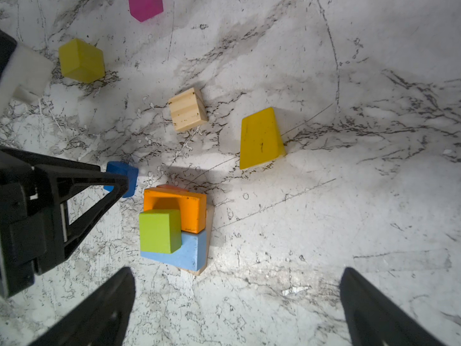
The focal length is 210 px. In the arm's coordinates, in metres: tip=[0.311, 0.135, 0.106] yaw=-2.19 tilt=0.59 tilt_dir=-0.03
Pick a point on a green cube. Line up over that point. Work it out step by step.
Green cube: pixel (159, 221)
Where the gripper would land: (275, 223)
Offset right in the image ≈ -0.084 m
Offset up in the image ≈ 0.005 m
Image right, in the arm's axes = (cos(yaw), sin(yaw)) = (cos(-2.19), sin(-2.19)) = (-0.580, -0.814)
Image up, in the arm's axes = (-sin(yaw), cos(yaw)) = (0.814, -0.580)
Move = offset right × image right + offset up × image up = -0.084 × (-0.580, -0.814) + 0.005 × (0.814, -0.580) = (0.053, 0.065) m
Goal = tip + move = (0.311, 0.135) + (0.053, 0.065) = (0.364, 0.200) m
Distance to move = √(0.053² + 0.065²) = 0.084 m
Lined up before moving (within 0.02 m)? 0.084 ≥ 0.02, so no
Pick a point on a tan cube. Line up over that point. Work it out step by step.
Tan cube: pixel (188, 114)
Where the gripper would land: (275, 223)
Offset right in the image ≈ -0.074 m
Offset up in the image ≈ 0.091 m
Image right, in the arm's axes = (cos(yaw), sin(yaw)) = (cos(-2.19), sin(-2.19)) = (-0.580, -0.814)
Image up, in the arm's axes = (-sin(yaw), cos(yaw)) = (0.814, -0.580)
Move = offset right × image right + offset up × image up = -0.074 × (-0.580, -0.814) + 0.091 × (0.814, -0.580) = (0.117, 0.007) m
Goal = tip + move = (0.311, 0.135) + (0.117, 0.007) = (0.428, 0.142) m
Distance to move = √(0.117² + 0.007²) = 0.117 m
Lined up before moving (within 0.02 m)? 0.117 ≥ 0.02, so no
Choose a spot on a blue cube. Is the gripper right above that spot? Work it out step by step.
Blue cube: pixel (114, 165)
Where the gripper would land: (275, 223)
Offset right in the image ≈ -0.166 m
Offset up in the image ≈ 0.046 m
Image right, in the arm's axes = (cos(yaw), sin(yaw)) = (cos(-2.19), sin(-2.19)) = (-0.580, -0.814)
Image up, in the arm's axes = (-sin(yaw), cos(yaw)) = (0.814, -0.580)
Move = offset right × image right + offset up × image up = -0.166 × (-0.580, -0.814) + 0.046 × (0.814, -0.580) = (0.134, 0.108) m
Goal = tip + move = (0.311, 0.135) + (0.134, 0.108) = (0.445, 0.243) m
Distance to move = √(0.134² + 0.108²) = 0.172 m
Lined up (within 0.02 m)? 0.172 ≥ 0.02, so no
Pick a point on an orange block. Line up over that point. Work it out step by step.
Orange block: pixel (159, 197)
Where the gripper would land: (275, 223)
Offset right in the image ≈ -0.097 m
Offset up in the image ≈ 0.021 m
Image right, in the arm's axes = (cos(yaw), sin(yaw)) = (cos(-2.19), sin(-2.19)) = (-0.580, -0.814)
Image up, in the arm's axes = (-sin(yaw), cos(yaw)) = (0.814, -0.580)
Move = offset right × image right + offset up × image up = -0.097 × (-0.580, -0.814) + 0.021 × (0.814, -0.580) = (0.073, 0.067) m
Goal = tip + move = (0.311, 0.135) + (0.073, 0.067) = (0.384, 0.202) m
Distance to move = √(0.073² + 0.067²) = 0.099 m
Lined up before moving (within 0.02 m)? 0.099 ≥ 0.02, so no
